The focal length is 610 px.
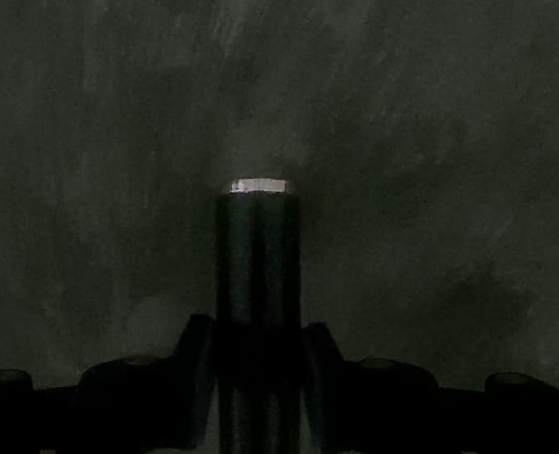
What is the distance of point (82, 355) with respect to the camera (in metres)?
0.154

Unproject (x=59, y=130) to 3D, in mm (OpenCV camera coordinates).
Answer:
(-47, -20, 125)

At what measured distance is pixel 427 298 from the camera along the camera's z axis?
157 mm

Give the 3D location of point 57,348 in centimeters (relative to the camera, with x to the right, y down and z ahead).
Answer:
(-5.8, 3.3, 15.2)

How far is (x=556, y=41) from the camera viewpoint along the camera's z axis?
127mm

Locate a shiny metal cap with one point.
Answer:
[261,186]

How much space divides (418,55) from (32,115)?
0.274 feet

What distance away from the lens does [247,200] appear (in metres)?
0.133

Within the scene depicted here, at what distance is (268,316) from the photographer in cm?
13.3

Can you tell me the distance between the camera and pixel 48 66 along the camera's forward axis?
117mm

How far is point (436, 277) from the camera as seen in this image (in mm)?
154

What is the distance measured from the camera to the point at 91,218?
135mm
